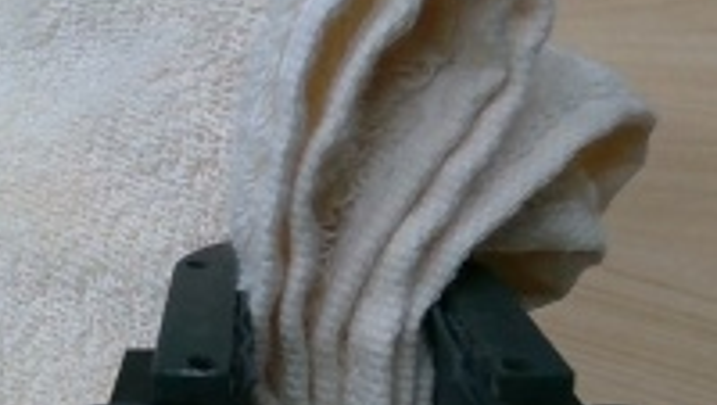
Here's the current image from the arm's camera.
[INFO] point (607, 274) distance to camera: 24.3 cm
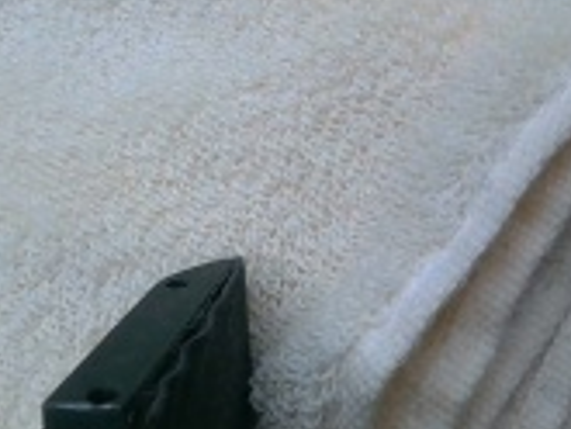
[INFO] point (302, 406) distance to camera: 8.1 cm
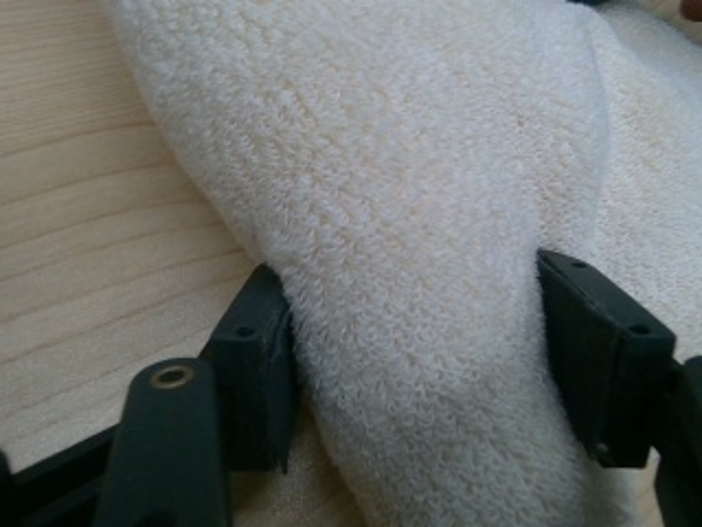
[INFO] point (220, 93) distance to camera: 8.8 cm
